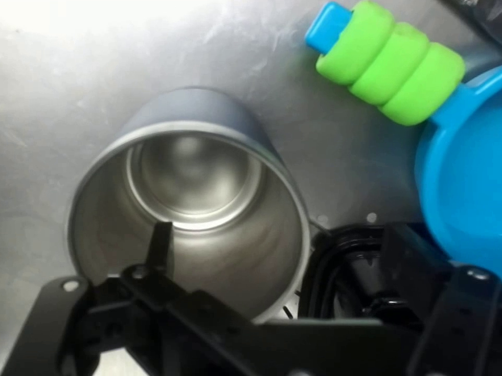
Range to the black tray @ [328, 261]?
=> ~235 mm.
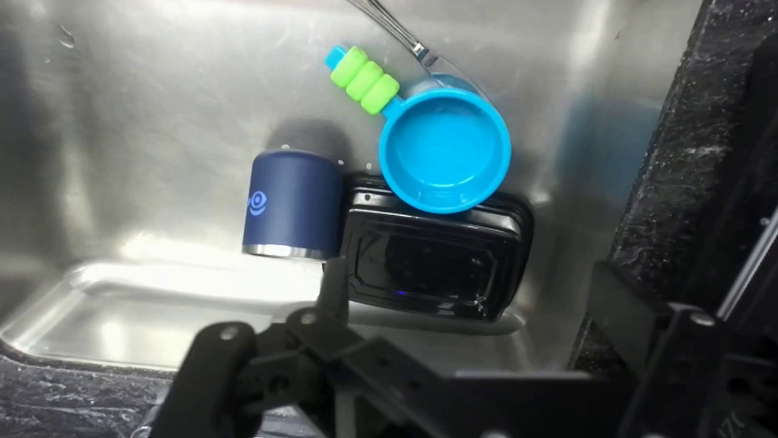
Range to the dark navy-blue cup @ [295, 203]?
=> ~393 mm.
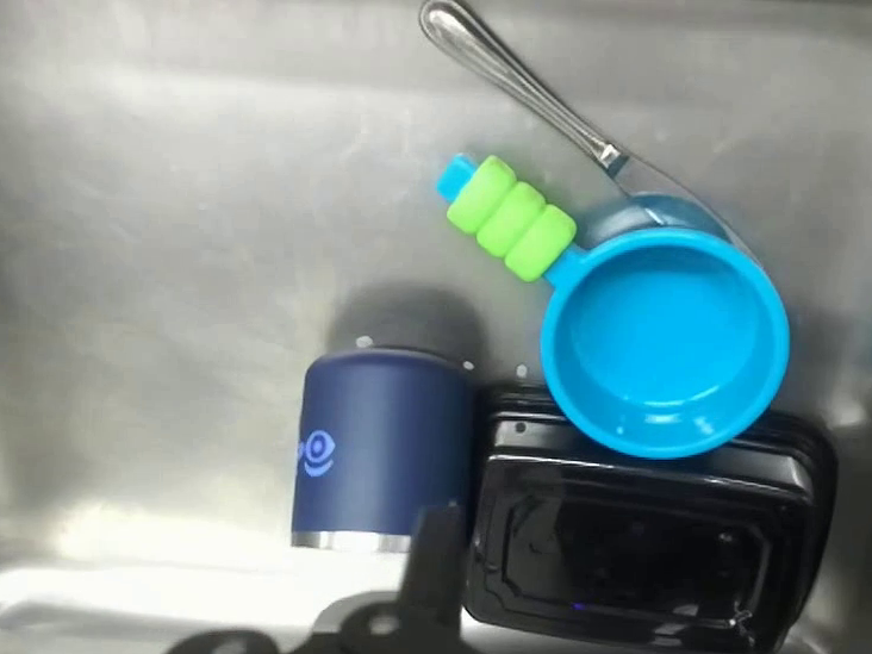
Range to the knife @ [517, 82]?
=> ~406 mm.
